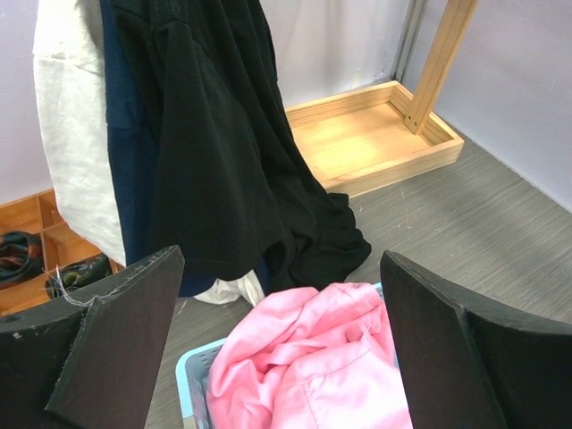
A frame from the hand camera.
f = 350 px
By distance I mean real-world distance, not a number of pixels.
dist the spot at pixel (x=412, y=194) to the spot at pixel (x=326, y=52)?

Roughly 37.8 cm in a straight line.

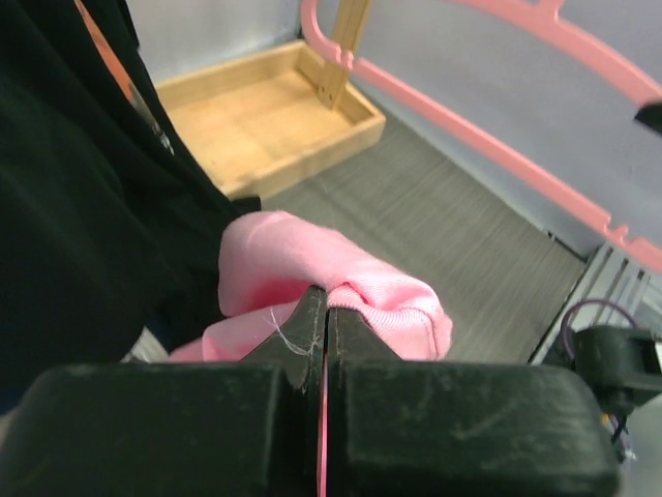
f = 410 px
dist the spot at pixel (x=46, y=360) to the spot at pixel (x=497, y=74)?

Roughly 70.8 cm in a straight line.

